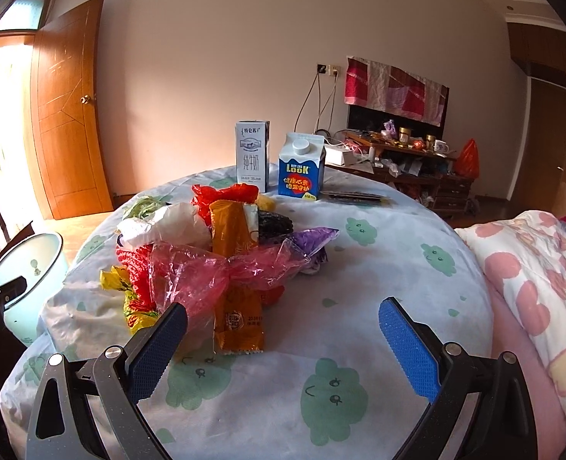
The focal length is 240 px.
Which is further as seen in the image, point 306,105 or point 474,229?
point 306,105

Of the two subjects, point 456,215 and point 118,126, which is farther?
point 456,215

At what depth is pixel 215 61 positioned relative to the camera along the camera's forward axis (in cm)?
130.4

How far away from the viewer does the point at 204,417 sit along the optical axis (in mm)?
106

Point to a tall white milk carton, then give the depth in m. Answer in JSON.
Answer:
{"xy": [252, 156], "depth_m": 0.405}

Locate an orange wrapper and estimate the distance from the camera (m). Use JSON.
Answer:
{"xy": [238, 321], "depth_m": 0.163}

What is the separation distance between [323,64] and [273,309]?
1784mm

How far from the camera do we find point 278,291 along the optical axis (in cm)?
20.9

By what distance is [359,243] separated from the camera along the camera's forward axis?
297 mm

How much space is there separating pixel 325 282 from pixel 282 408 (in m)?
0.14

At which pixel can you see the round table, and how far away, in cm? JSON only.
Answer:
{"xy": [361, 290], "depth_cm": 22.4}

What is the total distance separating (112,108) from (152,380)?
2027mm

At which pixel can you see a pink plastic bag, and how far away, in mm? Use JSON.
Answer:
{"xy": [192, 279], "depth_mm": 146}

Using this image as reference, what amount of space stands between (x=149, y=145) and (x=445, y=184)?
7.649 ft

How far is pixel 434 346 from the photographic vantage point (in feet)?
0.21

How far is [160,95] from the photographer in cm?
135.2

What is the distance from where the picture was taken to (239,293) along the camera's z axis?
0.17 metres

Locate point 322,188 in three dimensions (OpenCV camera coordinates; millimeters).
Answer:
(76, -80, 449)

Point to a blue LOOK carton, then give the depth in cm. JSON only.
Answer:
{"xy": [301, 168], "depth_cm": 39.7}

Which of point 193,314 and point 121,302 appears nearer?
point 193,314

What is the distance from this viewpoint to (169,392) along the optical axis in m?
0.12

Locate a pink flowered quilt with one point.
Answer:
[533, 283]

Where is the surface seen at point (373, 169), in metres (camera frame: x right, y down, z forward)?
(0.570, -0.384, 1.383)
